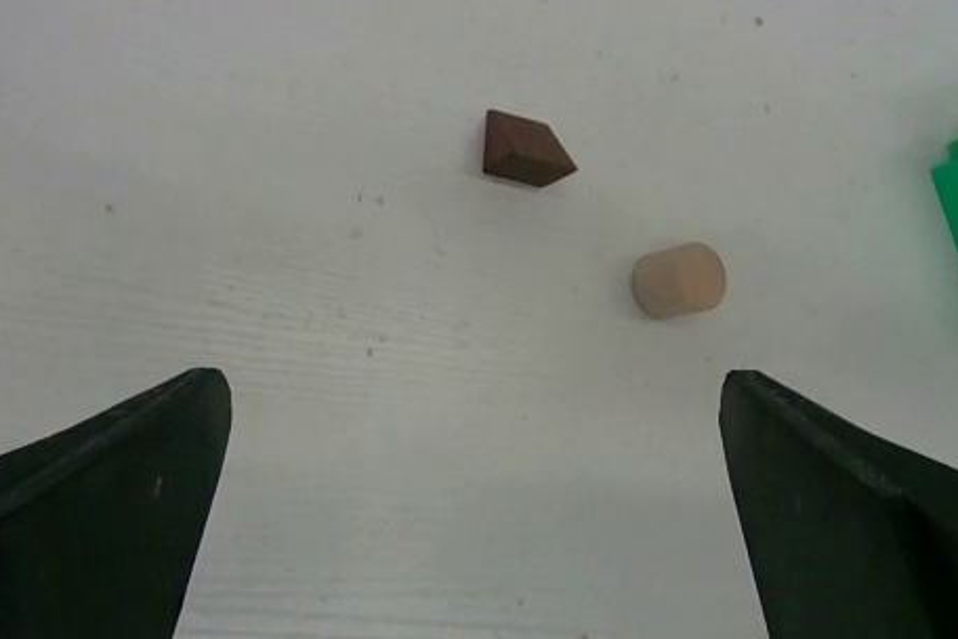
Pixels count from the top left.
To make the small dark brown block @ (x=524, y=150) bump the short tan cylinder @ (x=677, y=280) by a sideways shove, should the shove go rightward or leftward, as the camera sees it?
rightward
After turning the image 90 degrees clockwise, is the short tan cylinder @ (x=677, y=280) above or below the small dark brown block @ (x=524, y=150)?
below
